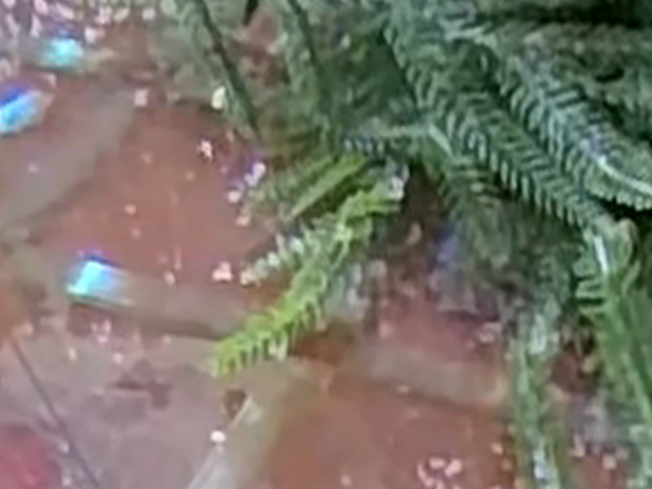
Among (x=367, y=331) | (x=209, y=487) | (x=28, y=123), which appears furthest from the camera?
(x=28, y=123)

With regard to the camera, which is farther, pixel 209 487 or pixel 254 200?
pixel 254 200

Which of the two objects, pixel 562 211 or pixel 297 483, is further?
pixel 562 211

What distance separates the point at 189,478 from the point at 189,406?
2.2 cm

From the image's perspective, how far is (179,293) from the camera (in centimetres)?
40.1

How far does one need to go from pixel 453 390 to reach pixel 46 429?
0.287 feet

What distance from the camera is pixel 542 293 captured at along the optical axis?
394mm

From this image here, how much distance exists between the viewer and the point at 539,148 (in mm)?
413

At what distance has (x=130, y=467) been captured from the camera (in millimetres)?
361

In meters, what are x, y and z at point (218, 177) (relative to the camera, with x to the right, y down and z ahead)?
(-0.027, -0.016, 0.436)

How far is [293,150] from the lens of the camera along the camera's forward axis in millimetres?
439

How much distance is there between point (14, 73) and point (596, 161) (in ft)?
0.528

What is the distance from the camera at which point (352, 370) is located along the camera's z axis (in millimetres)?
386

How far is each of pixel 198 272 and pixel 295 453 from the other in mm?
60

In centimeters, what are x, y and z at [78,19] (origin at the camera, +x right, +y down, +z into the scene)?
(-6.8, -6.2, 48.6)

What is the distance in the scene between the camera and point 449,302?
402 mm

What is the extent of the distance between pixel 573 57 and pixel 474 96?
26mm

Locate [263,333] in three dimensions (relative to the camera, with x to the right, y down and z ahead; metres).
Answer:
(-0.014, 0.020, 0.386)

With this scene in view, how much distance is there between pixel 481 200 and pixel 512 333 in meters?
0.042

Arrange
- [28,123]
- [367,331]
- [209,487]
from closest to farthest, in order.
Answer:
[209,487] → [367,331] → [28,123]

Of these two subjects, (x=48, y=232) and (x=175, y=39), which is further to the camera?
(x=175, y=39)

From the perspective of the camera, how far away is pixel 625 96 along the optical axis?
421 mm

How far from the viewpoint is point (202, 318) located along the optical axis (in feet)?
1.294
